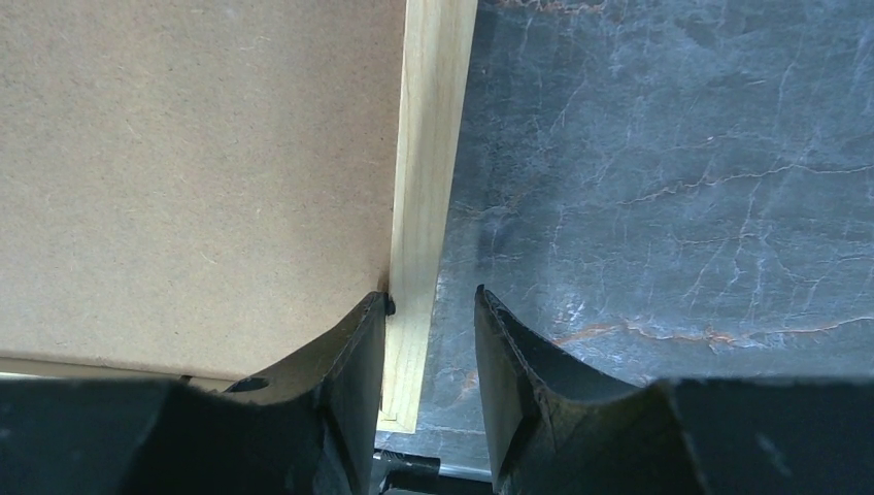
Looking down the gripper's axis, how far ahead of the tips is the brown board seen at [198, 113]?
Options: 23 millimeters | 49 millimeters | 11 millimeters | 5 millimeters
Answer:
23 millimeters
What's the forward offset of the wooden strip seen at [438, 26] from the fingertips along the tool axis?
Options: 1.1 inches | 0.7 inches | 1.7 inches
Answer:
1.1 inches
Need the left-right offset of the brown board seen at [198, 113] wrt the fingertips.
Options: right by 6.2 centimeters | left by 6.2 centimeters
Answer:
left by 6.2 centimeters
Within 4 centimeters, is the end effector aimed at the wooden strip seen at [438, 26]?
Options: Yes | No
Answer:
No
